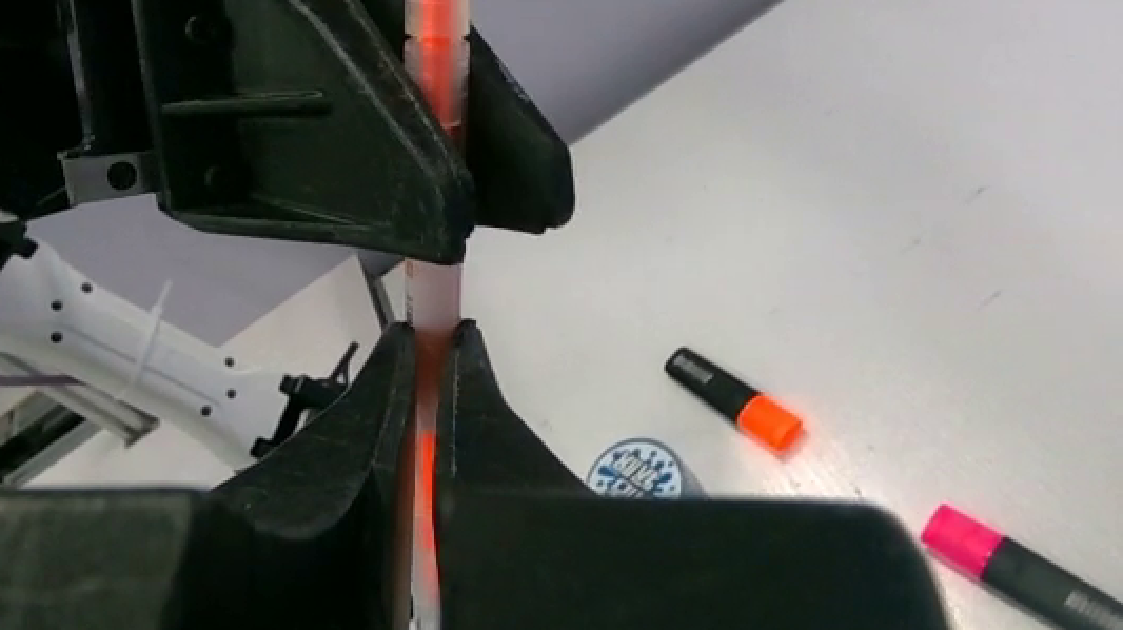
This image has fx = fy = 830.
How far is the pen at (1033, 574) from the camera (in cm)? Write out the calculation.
Actual span: about 2.6 cm
Edges: (1016, 604), (1043, 558)
Apparent span = sqrt((1043 - 1016)^2 + (604 - 558)^2) = 53 px
Depth = focal length * actual span / apparent span = 830 * 2.6 / 53 = 40.7 cm
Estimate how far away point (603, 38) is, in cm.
81.7
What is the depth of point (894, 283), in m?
0.555
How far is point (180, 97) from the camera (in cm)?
16.3
